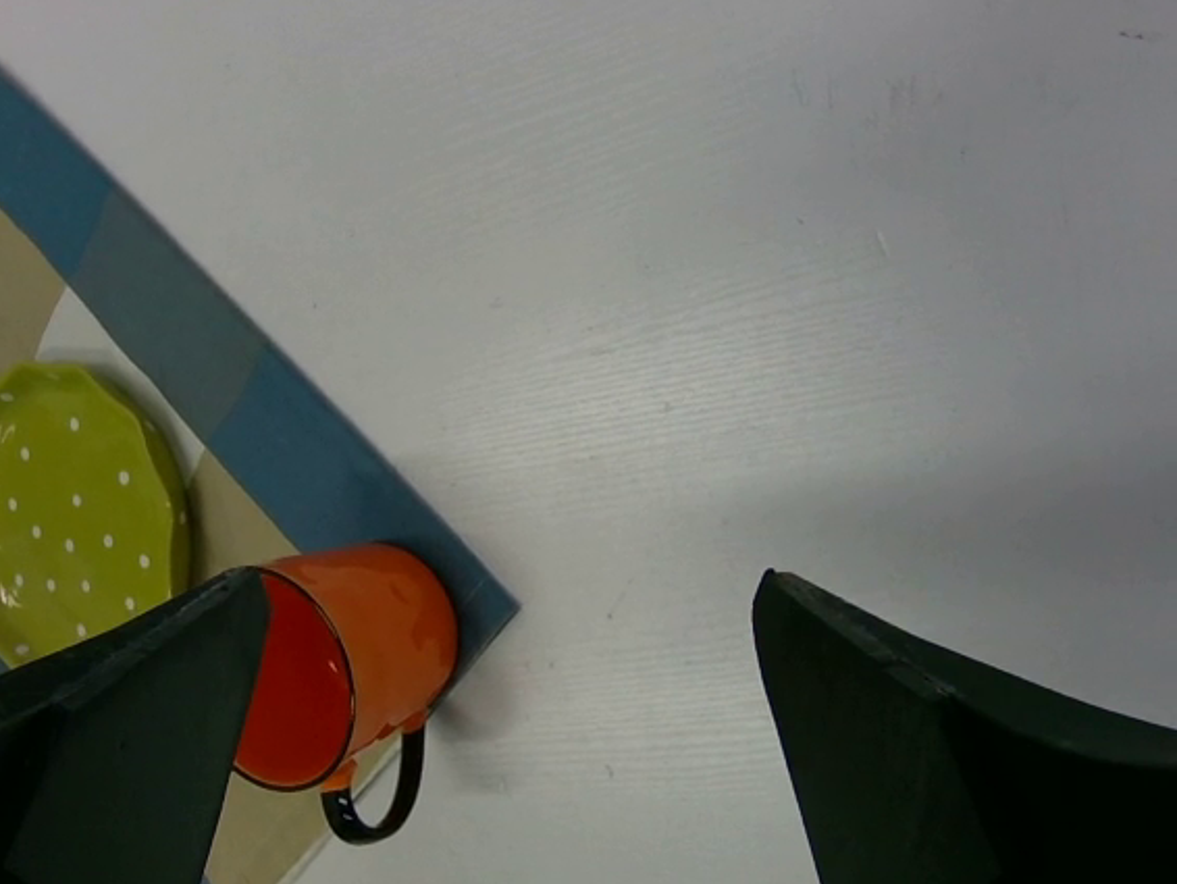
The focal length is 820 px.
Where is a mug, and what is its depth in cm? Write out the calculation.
Location: (360, 633)
Opposite edges: (330, 825), (368, 545)
Apparent size = √((368 − 330)² + (825 − 545)²) = 283 px
Physical size ≈ 11.3 cm
Depth = focal length × physical size ÷ apparent size = 820 × 11.3 ÷ 283 = 32.7 cm
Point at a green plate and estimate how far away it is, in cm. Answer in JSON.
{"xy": [65, 487], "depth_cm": 47.1}
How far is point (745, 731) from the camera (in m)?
0.322
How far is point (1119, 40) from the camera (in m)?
0.254
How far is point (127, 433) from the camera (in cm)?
44.3
